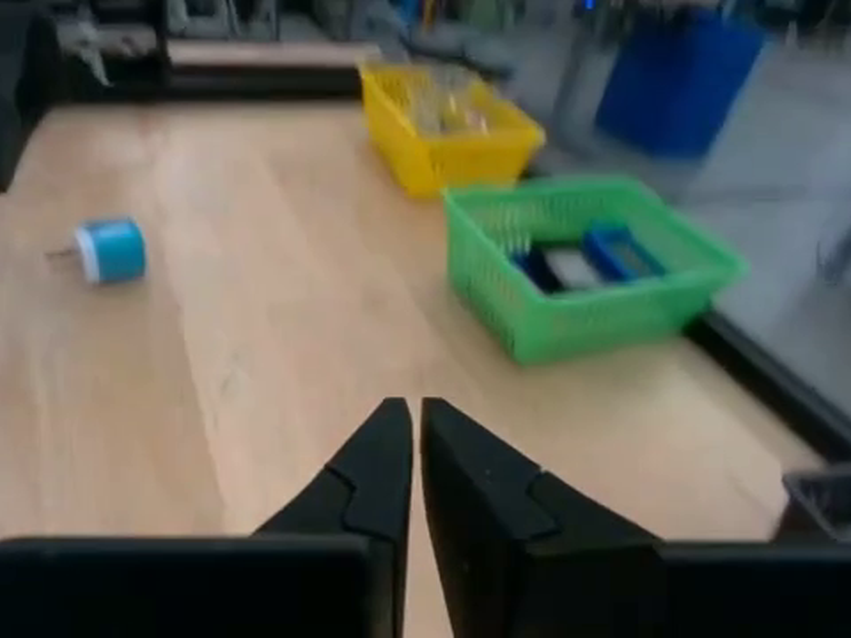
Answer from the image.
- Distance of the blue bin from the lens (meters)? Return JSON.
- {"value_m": 2.5}
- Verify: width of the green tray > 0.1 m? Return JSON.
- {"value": true}
